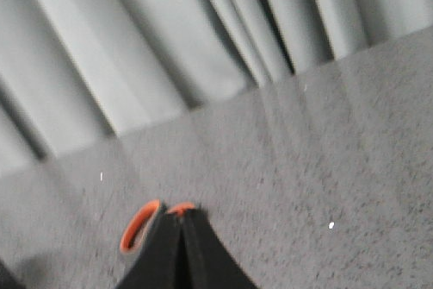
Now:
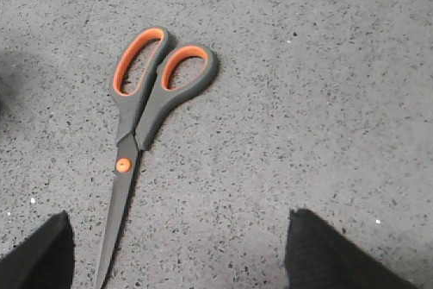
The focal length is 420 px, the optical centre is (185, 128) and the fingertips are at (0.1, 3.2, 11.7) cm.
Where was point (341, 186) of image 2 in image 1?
[321, 267]
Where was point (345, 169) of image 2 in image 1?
[321, 254]
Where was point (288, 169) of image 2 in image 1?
[274, 267]
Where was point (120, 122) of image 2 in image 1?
[126, 271]
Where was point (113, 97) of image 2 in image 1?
[121, 257]
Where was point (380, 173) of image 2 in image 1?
[351, 248]
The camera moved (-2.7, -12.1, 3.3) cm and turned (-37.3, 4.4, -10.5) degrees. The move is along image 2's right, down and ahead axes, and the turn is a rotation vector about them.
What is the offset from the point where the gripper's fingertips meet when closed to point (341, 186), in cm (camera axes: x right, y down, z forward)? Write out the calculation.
Same point in image 1: (321, 267)
Lens distortion: small
With the camera's turn undone = (321, 267) rotated by (37.3, -4.4, 10.5) degrees = (283, 4)
Parallax in y = 4 − 186 = -182 px
Pixels from centre = 4 − 128 = -124 px
Depth = (focal length × move down − pixels from centre × move ahead) ÷ parallax = (420 × (-12.1) − (-124) × 3.3) ÷ (-182) = (-5082 − (-409.2)) ÷ (-182) = -4672.8 ÷ (-182) = 25.7 cm
Right of the camera ≈ 9.4 cm
Down from the camera ≈ 3.6 cm
Offset = (right, down, depth) − fingertips = (9.4, 3.6, 25.7) − (0.1, 3.2, 11.7) = (9.3, 0.4, 14.0) cm
If I closed now, would that point be between the fingertips? no
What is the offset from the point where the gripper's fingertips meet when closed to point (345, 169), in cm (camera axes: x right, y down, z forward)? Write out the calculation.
Same point in image 1: (321, 254)
Lens distortion: small
With the camera's turn undone = (321, 254) rotated by (37.3, -4.4, 10.5) degrees = (287, -8)
Parallax in y = -8 − 169 = -177 px
Pixels from centre = -8 − 128 = -136 px
Depth = (focal length × move down − pixels from centre × move ahead) ÷ parallax = (420 × (-12.1) − (-136) × 3.3) ÷ (-177) = (-5082 − (-448.8)) ÷ (-177) = -4633.2 ÷ (-177) = 26.2 cm
Right of the camera = (x − centre x) × depth ÷ focal length = (345 − 185) × 26.2 ÷ 420 = 10.0 cm
Down from the camera = (y − centre y) × depth ÷ focal length = (169 − 128) × 26.2 ÷ 420 = 2.6 cm
Offset = (right, down, depth) − fingertips = (10.0, 2.6, 26.2) − (0.1, 3.2, 11.7) = (9.9, -0.6, 14.5) cm
If I closed now, would that point be between the fingertips? no
